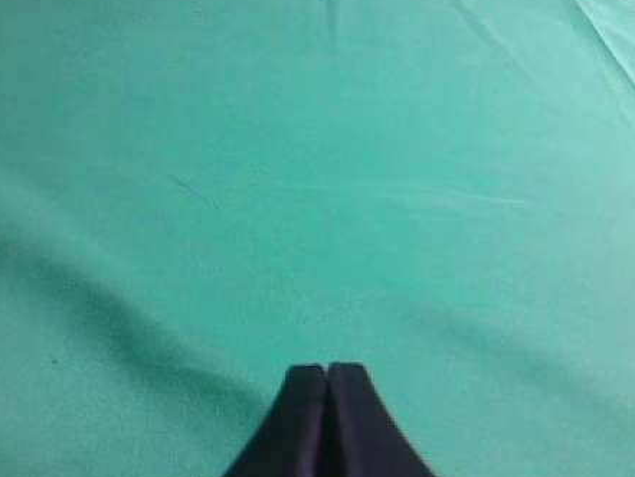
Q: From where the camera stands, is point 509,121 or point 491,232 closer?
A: point 491,232
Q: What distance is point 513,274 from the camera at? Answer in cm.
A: 34.3
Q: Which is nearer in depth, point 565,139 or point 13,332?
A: point 13,332
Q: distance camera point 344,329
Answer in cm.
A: 30.9
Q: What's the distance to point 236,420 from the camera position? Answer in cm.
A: 26.7
